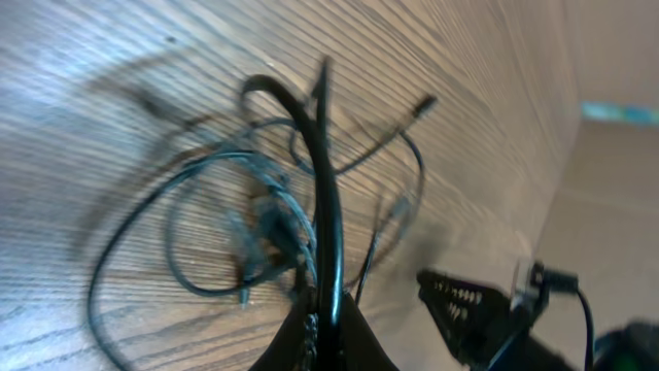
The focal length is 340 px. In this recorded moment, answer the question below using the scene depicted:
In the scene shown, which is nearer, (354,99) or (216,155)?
(216,155)

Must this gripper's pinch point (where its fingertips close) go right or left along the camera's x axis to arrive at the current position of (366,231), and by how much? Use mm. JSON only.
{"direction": "right", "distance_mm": 35}

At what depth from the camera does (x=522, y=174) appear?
638mm

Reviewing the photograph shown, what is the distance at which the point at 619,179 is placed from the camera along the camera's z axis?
82.0 centimetres

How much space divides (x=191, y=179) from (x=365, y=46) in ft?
0.540

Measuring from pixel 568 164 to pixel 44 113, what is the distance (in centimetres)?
107.1

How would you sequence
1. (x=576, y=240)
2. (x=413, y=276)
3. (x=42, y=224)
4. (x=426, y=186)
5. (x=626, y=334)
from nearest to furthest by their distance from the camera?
1. (x=42, y=224)
2. (x=626, y=334)
3. (x=426, y=186)
4. (x=413, y=276)
5. (x=576, y=240)

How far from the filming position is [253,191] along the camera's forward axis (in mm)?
222

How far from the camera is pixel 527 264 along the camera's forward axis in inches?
34.17

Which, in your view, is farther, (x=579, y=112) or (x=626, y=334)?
(x=579, y=112)

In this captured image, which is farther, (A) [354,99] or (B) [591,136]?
(B) [591,136]

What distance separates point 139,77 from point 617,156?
105.6 cm

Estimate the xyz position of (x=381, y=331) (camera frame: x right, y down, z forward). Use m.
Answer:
(0.061, 0.173, 0.398)

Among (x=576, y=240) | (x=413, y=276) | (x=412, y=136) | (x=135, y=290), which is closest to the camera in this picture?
(x=135, y=290)

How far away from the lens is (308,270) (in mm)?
263

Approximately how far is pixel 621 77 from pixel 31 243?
3.212ft

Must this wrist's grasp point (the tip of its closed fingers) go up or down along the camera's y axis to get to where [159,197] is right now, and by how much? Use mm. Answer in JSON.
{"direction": "up", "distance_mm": 28}

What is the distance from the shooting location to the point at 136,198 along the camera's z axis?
17.3cm

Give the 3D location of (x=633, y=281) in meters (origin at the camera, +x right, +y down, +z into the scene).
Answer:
(0.698, 0.220, 0.763)

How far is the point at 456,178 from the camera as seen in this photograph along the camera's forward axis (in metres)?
0.436

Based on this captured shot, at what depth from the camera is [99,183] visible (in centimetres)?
16.0

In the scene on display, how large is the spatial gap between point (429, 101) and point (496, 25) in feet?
0.536

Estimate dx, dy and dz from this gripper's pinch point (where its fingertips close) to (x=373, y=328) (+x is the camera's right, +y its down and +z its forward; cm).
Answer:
(5.0, 12.9, 28.7)

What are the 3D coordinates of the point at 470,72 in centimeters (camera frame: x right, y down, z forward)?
(16.3, -13.3, 39.0)

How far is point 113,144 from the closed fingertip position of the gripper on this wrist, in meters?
0.133

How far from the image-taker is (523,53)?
492 mm

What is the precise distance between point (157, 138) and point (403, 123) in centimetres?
22.1
